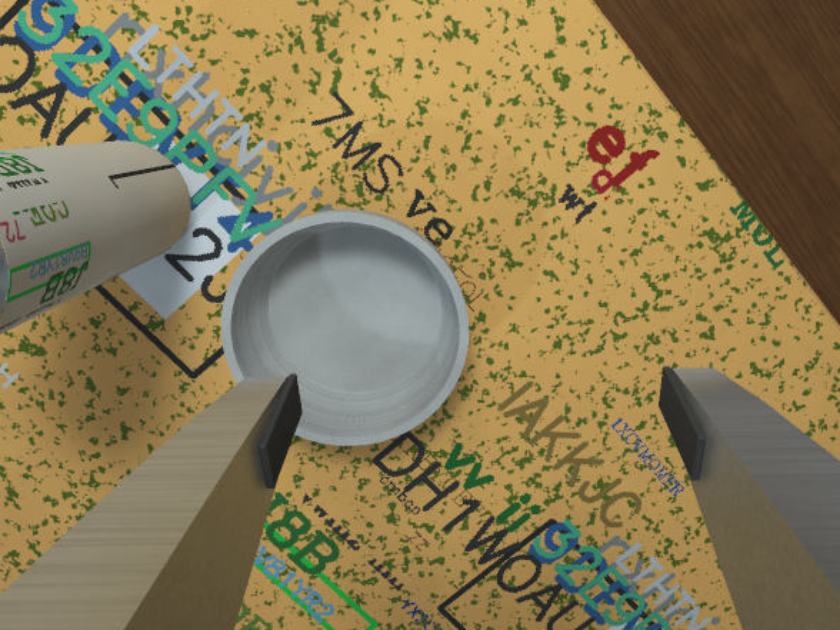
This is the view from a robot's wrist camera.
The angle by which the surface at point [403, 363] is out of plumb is 90 degrees.
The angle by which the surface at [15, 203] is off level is 90 degrees.
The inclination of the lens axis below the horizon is 72 degrees.
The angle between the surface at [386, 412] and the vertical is 11 degrees.
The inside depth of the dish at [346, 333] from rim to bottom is 32 mm.
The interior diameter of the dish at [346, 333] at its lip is 96 mm.
